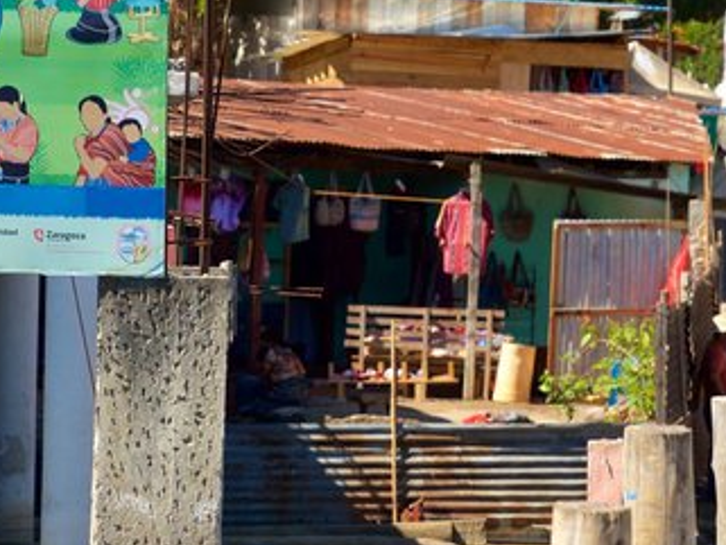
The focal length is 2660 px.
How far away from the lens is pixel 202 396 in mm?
10564

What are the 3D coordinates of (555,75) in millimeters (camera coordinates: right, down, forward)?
(2736, -2798, 38069)

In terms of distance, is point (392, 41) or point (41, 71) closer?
point (41, 71)

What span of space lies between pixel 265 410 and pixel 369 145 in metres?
3.76

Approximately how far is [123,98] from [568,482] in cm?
1108

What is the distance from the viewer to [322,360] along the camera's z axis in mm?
26000

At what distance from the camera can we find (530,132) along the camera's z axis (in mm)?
26063

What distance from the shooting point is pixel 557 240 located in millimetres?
24139

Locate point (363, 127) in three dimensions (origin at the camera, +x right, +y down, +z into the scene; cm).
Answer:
(0, -137, 2520)

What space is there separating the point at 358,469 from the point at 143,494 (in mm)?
10274

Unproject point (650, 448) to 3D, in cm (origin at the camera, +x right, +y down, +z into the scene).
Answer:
(73, 45, 672)

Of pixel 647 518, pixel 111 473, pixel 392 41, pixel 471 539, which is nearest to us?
pixel 647 518

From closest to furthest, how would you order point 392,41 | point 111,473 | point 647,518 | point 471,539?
point 647,518
point 111,473
point 471,539
point 392,41

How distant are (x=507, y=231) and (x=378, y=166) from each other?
8.84ft

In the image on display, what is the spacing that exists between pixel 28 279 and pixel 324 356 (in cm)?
791

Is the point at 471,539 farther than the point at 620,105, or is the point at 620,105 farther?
the point at 620,105

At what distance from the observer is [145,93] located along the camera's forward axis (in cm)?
1073

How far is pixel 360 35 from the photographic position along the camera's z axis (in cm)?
3462

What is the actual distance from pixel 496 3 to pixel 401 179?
953 cm

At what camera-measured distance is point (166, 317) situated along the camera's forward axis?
1061 cm

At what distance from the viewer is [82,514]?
58.0 ft

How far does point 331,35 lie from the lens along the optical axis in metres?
34.7

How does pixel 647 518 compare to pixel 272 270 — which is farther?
pixel 272 270
